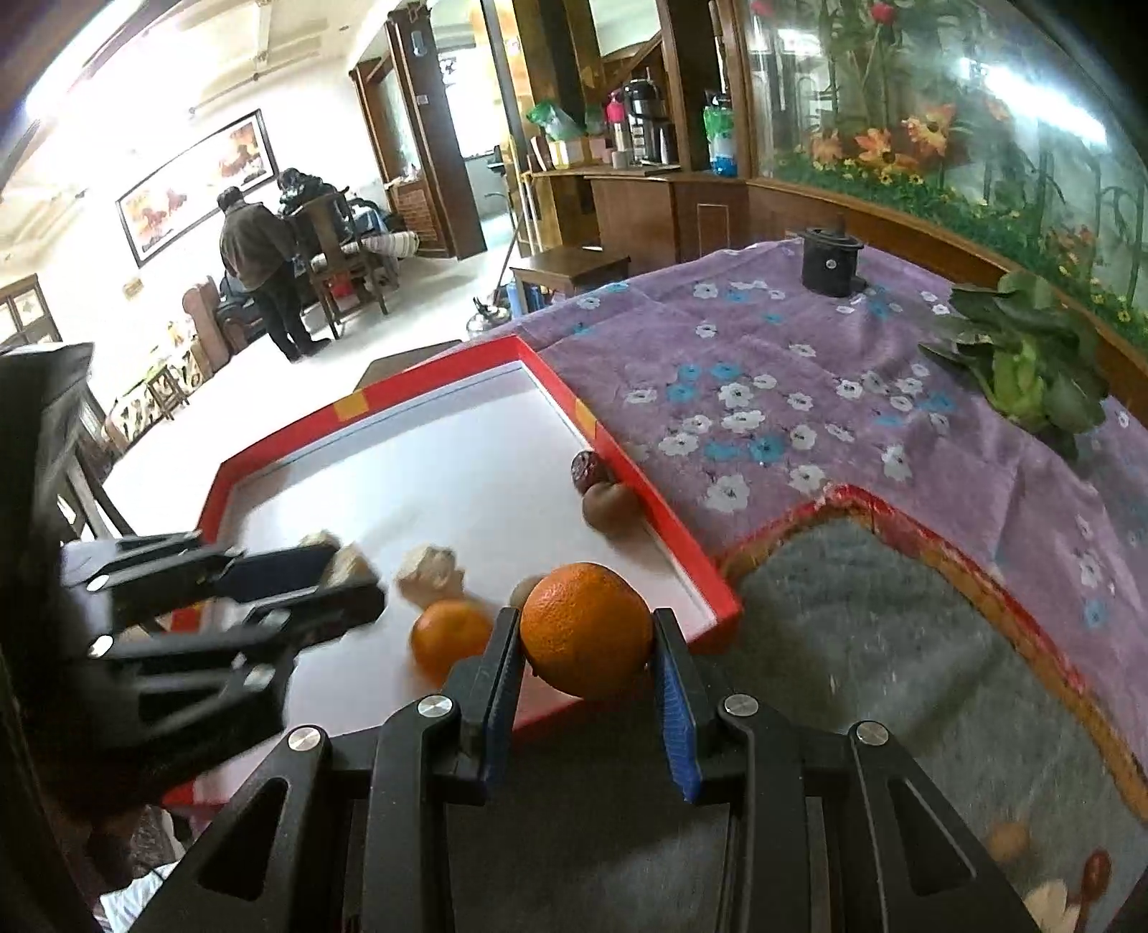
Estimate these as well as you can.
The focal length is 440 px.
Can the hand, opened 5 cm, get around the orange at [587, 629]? Yes
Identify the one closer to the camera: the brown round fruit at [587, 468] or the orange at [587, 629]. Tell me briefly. That's the orange.
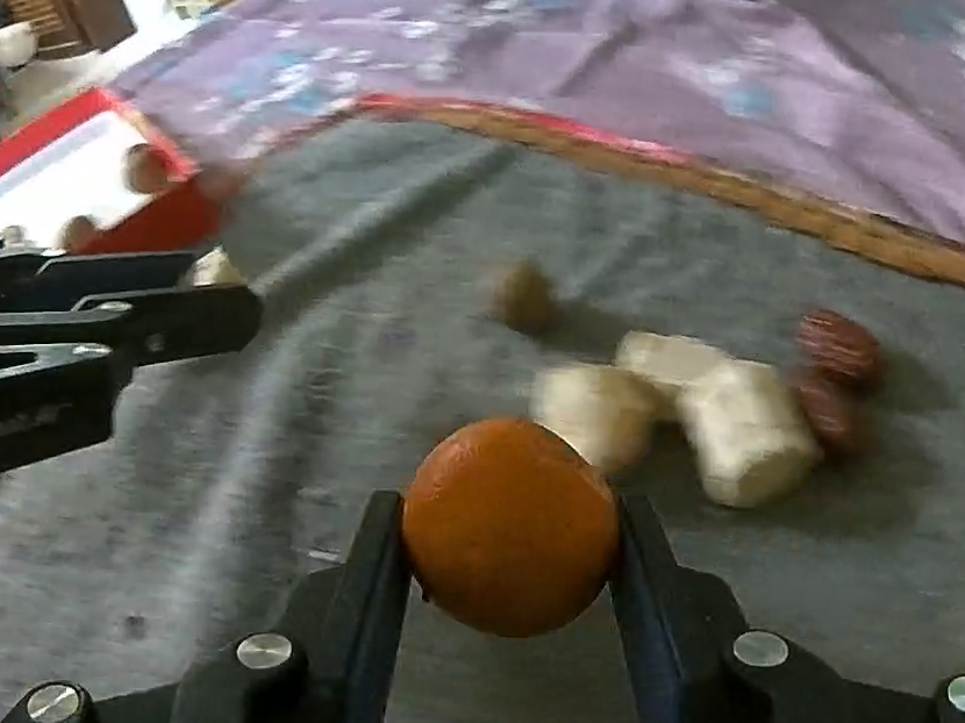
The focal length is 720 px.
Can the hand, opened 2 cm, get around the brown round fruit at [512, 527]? No
